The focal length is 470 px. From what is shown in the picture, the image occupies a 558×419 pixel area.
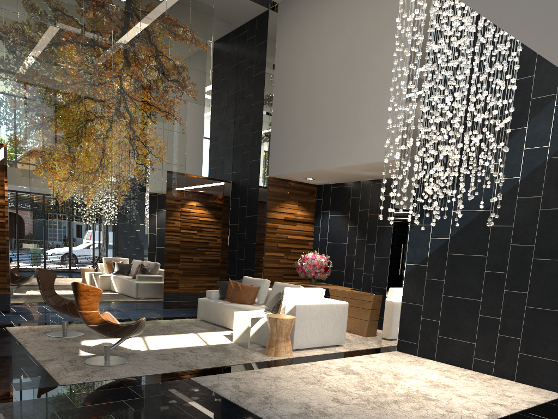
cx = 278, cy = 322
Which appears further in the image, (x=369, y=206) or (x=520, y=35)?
(x=369, y=206)

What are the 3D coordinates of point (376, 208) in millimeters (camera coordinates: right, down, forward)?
(1832, -2152, 8849)

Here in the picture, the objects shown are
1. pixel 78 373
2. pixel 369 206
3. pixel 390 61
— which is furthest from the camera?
pixel 369 206

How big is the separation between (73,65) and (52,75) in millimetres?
374

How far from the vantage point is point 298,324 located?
647cm

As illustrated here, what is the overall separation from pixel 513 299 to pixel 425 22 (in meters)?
3.97

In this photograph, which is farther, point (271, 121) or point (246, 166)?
point (246, 166)

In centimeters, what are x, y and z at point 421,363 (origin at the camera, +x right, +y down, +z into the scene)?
(191, 55, 630)

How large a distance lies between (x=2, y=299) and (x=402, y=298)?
318 inches

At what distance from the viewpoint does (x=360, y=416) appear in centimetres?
409

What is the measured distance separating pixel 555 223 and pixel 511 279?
2.51 feet

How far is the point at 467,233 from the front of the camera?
6.05 m

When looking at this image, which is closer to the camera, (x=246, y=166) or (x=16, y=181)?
(x=16, y=181)

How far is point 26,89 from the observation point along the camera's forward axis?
22.9ft

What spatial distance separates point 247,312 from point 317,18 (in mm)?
5322

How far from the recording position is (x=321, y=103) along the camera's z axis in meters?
8.05

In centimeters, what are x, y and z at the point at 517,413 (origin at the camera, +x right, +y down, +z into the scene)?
(229, 87, 450)

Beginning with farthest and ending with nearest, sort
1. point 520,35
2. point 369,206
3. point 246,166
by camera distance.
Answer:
1. point 246,166
2. point 369,206
3. point 520,35

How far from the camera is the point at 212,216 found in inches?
530

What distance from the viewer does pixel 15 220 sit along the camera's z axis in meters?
7.95

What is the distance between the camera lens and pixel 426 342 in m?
6.61

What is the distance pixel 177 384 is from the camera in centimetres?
469

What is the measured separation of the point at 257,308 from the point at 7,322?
3.89 meters
